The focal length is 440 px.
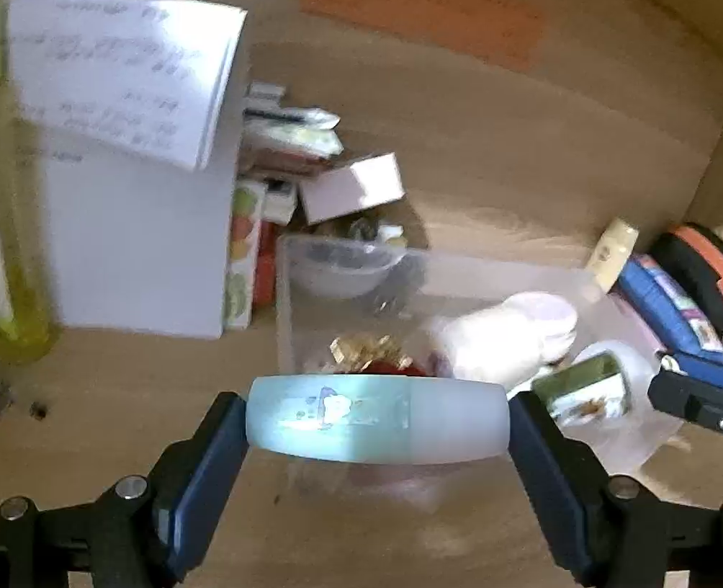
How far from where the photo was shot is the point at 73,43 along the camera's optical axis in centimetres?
14.4

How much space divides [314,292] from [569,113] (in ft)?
0.982

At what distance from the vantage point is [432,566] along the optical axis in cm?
19.7

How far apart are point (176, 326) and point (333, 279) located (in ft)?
0.381

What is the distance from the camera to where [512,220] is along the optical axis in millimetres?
438

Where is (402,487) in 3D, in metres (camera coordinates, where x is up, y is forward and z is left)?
(-0.097, 0.206, -0.020)

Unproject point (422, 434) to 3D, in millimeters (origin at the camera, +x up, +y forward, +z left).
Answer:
(-34, 104, -15)

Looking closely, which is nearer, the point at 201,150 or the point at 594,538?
the point at 594,538

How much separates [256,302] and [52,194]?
0.522 ft

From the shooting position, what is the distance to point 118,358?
10.08 inches

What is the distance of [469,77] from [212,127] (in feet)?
0.855

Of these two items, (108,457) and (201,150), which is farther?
(108,457)

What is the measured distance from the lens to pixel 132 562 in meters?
0.056

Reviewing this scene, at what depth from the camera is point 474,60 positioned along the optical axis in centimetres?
33.2

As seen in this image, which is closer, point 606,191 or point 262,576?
point 262,576

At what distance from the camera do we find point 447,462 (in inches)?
4.16

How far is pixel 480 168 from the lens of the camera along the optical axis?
396 millimetres

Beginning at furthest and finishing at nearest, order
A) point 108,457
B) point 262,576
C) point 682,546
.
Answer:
1. point 108,457
2. point 262,576
3. point 682,546

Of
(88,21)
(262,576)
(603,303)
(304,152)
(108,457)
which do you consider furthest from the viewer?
(603,303)

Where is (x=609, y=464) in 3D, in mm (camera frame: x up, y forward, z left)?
(-119, 255, -170)

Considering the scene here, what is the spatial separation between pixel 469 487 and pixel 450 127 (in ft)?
0.962

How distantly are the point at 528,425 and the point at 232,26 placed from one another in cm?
17.0

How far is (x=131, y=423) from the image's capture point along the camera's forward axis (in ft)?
0.729
